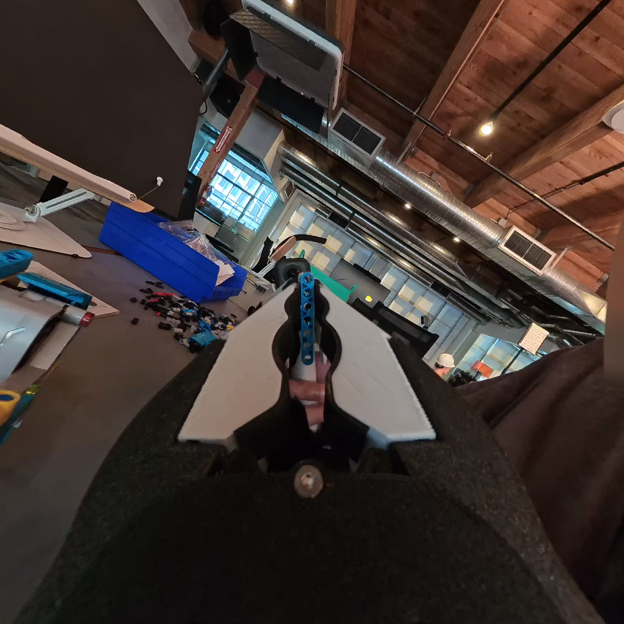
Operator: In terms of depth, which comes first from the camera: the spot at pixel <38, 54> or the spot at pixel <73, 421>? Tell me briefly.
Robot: It's the spot at pixel <73, 421>.
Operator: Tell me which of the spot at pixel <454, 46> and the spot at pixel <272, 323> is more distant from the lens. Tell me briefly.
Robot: The spot at pixel <454, 46>, it's more distant.
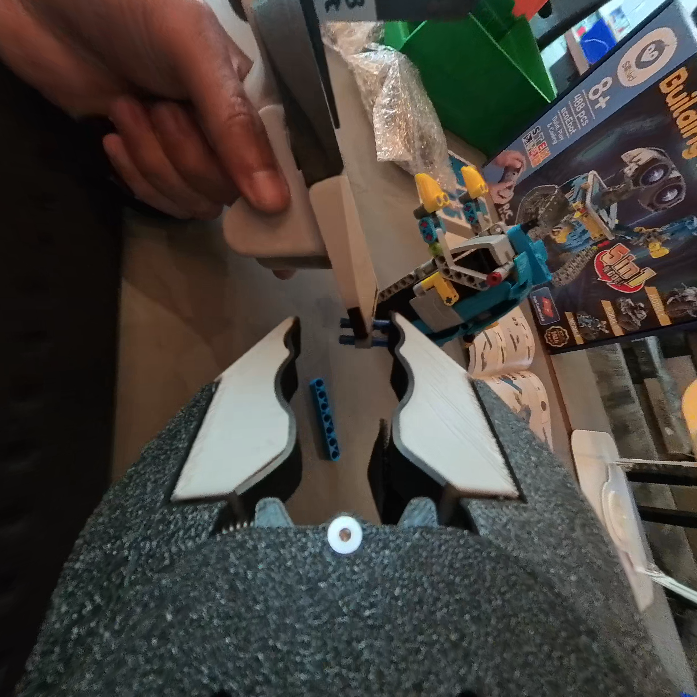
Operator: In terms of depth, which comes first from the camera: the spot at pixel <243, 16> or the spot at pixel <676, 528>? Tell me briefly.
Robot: It's the spot at pixel <243, 16>.
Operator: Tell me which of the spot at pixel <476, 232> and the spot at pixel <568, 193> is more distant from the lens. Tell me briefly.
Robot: The spot at pixel <568, 193>, it's more distant.
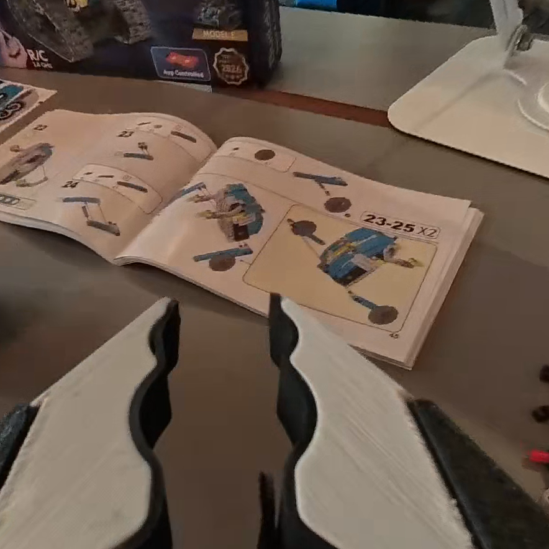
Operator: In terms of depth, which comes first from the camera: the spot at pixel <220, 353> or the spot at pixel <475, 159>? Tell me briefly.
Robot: It's the spot at pixel <220, 353>.
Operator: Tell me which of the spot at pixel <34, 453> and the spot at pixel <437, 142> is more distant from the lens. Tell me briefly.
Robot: The spot at pixel <437, 142>, it's more distant.
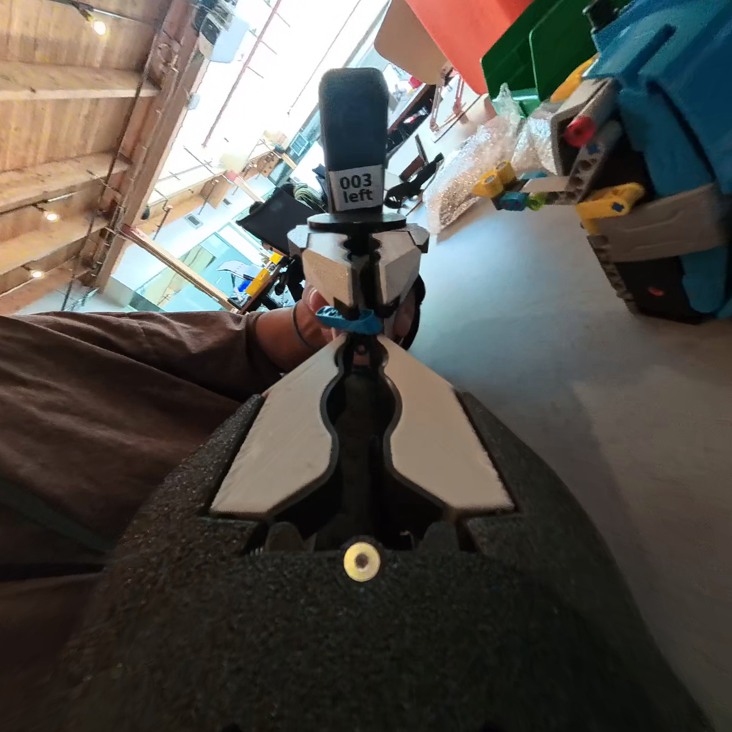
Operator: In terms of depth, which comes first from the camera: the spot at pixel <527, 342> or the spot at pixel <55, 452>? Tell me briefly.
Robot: It's the spot at pixel <527, 342>.
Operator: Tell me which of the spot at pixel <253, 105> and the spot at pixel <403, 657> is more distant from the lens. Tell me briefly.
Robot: The spot at pixel <253, 105>, it's more distant.
